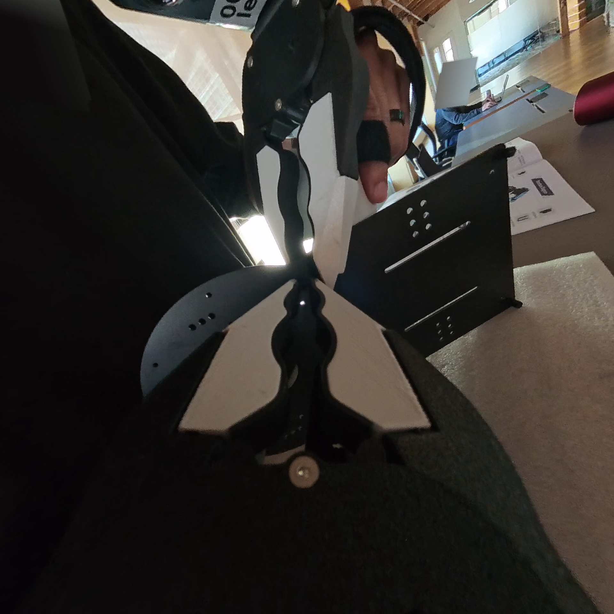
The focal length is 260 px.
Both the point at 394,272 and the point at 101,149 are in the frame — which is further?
the point at 101,149

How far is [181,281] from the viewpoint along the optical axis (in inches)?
9.43

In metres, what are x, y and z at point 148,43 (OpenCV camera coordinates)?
(-1.186, -1.974, 1.929)

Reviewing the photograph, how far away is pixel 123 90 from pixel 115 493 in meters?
0.32

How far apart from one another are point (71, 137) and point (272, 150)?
15.4 cm

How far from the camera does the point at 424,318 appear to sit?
0.655ft

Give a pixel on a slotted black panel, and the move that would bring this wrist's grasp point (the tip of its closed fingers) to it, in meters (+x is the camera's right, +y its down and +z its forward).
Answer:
(448, 266), offset (0.102, -0.014, 0.033)

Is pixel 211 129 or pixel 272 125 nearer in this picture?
pixel 272 125

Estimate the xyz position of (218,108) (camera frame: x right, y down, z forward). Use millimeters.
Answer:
(-825, -1851, 2403)

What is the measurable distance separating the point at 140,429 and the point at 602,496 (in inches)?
7.46

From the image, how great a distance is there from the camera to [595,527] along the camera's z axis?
110 millimetres

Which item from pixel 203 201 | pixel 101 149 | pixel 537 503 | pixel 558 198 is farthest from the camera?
pixel 558 198

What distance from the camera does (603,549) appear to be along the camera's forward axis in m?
0.10

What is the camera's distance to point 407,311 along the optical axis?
0.19 meters

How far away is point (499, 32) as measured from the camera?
4.65m

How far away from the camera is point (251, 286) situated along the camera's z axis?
5.97 inches

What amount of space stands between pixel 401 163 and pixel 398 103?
495.9cm

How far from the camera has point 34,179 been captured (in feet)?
0.56
